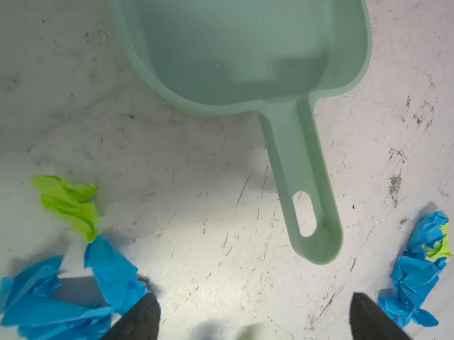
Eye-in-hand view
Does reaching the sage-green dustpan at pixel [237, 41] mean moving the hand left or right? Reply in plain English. Pretty sure it's left.
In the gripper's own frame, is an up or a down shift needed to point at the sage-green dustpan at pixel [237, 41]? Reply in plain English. It's up in the gripper's frame.
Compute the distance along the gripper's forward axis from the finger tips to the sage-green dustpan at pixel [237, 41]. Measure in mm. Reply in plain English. It's 98 mm.
